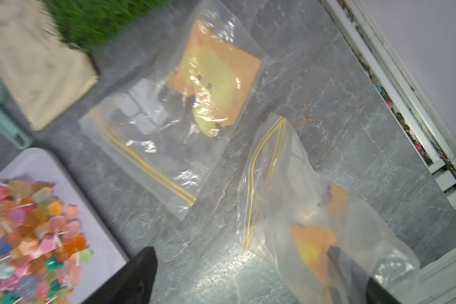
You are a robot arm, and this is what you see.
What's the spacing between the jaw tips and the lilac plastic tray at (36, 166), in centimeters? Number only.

37.5

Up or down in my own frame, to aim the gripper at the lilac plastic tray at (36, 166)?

down

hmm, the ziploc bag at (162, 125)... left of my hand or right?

left

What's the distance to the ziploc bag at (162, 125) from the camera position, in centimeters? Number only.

27.7

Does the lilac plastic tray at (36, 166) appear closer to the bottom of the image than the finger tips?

no

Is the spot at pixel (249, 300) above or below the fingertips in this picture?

below

